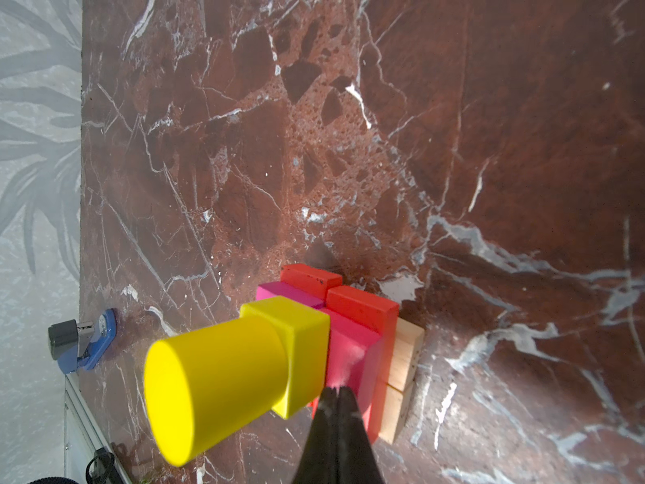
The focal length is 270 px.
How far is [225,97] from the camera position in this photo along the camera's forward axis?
0.214 meters

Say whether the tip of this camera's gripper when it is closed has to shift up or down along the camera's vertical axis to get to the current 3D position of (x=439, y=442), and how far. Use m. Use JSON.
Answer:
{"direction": "down", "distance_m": 0.035}

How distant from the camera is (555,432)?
0.318ft

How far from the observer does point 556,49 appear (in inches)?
3.72

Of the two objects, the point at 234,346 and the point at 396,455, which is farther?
the point at 396,455

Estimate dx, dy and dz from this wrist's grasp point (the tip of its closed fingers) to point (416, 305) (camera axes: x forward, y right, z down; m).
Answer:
(0.034, 0.042, -0.023)

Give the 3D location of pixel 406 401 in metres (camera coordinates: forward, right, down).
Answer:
(0.125, 0.039, 0.069)

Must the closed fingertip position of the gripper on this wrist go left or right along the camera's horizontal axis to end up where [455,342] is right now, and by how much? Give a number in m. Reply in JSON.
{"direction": "right", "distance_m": 0.056}

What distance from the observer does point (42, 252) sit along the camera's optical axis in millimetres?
502

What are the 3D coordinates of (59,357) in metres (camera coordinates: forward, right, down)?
(0.360, -0.336, 0.137)

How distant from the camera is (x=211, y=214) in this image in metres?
0.230

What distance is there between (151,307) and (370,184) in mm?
284

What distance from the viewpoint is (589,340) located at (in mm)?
91

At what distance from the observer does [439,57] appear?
11.9cm

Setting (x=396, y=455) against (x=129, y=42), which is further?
(x=129, y=42)

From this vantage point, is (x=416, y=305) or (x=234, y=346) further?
(x=416, y=305)

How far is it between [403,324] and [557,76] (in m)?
0.107

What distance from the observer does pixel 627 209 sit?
0.278ft

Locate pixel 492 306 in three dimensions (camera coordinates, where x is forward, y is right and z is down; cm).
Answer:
(10.8, 6.9, 2.5)

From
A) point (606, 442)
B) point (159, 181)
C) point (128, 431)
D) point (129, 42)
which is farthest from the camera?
point (128, 431)

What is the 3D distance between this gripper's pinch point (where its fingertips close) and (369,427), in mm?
35

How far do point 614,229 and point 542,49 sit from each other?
0.212 ft

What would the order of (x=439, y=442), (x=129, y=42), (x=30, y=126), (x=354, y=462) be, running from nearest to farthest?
(x=354, y=462) → (x=439, y=442) → (x=129, y=42) → (x=30, y=126)

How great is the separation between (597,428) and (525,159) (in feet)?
0.302

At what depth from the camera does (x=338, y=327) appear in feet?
0.344

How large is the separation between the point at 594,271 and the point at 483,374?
5.4 cm

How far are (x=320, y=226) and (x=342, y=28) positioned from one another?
0.333 ft
